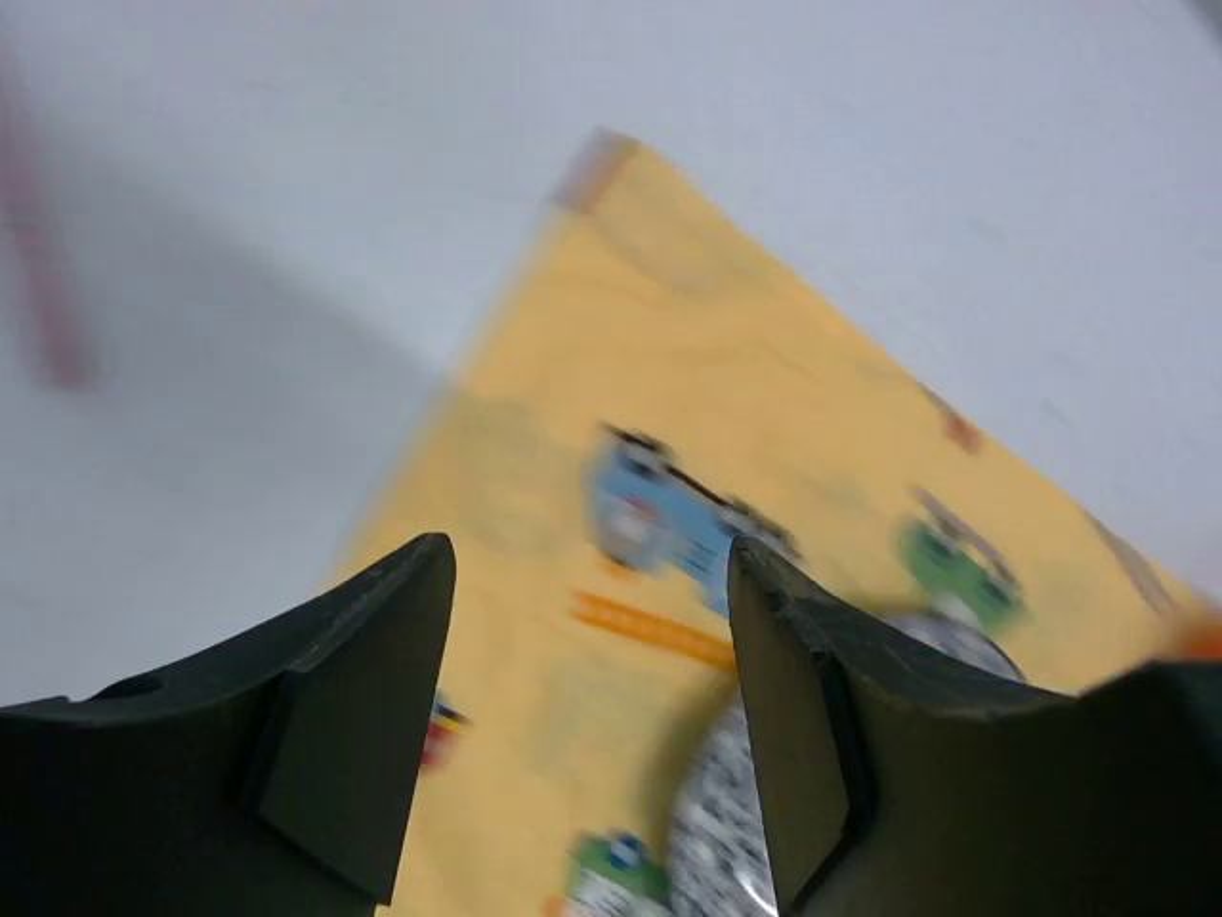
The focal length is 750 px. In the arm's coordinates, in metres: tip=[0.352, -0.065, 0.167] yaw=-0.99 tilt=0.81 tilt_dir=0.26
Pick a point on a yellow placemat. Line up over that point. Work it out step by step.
Yellow placemat: at (652, 323)
Spot straight below the gripper: (477, 462)
Error right in the image ~ 0.075 m
Error up in the image ~ 0.056 m
Image right, in the arm's axes = (cos(yaw), sin(yaw)) = (cos(-0.99), sin(-0.99)) = (0.549, -0.836)
Image up, in the arm's axes = (-sin(yaw), cos(yaw)) = (0.836, 0.549)
Move = error right * image right + error up * image up = 0.075 * (0.549, -0.836) + 0.056 * (0.836, 0.549) = (0.088, -0.032) m
Target = tip + move = (0.352, -0.065) + (0.088, -0.032) = (0.440, -0.097) m
Distance to move = sqrt(0.088**2 + (-0.032)**2) = 0.094 m
Lined up before the move (within 0.02 m)? 0.094 >= 0.02, so no
